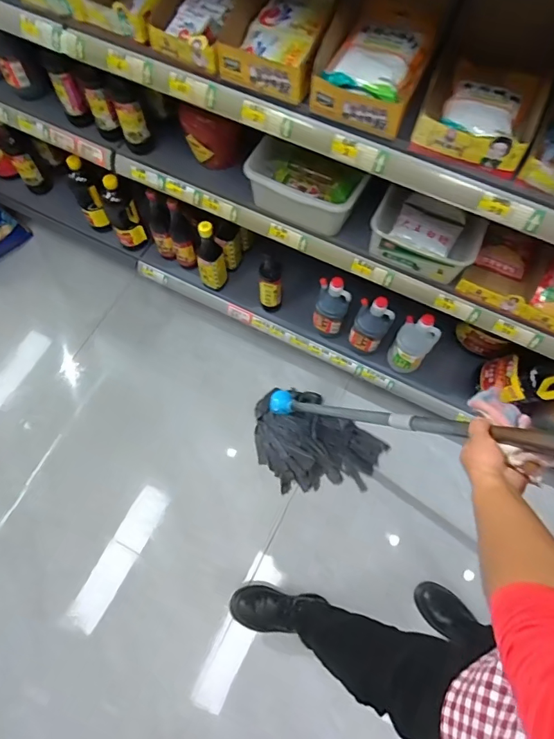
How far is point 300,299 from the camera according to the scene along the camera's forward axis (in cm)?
124.7

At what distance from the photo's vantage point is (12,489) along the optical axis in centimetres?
127.6

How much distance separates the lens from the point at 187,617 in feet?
3.650

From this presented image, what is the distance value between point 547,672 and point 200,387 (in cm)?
113.6

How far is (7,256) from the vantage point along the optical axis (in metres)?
1.467

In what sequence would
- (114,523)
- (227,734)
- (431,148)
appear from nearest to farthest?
(431,148), (227,734), (114,523)

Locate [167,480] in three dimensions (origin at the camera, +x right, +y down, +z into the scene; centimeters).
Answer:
(-31.2, 31.7, 126.9)

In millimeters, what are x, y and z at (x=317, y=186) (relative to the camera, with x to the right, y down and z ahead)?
(83, -381, 927)

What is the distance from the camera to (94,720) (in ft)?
3.371

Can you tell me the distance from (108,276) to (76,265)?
0.362ft

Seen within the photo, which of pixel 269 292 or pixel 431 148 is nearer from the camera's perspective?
pixel 431 148

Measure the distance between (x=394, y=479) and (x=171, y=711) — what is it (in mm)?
780

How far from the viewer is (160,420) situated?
51.15 inches

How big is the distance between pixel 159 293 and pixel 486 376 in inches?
39.43

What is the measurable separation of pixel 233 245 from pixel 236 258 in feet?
0.182

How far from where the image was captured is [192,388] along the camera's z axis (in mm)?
1326

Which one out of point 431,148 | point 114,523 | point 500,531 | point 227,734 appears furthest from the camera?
point 114,523

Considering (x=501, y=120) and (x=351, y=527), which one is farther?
(x=351, y=527)

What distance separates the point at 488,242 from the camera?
3.039 feet

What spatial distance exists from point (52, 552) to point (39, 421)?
15.80 inches

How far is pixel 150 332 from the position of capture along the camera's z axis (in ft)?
4.338

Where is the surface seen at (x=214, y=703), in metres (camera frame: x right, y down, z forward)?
(-0.146, 0.788, 1.051)
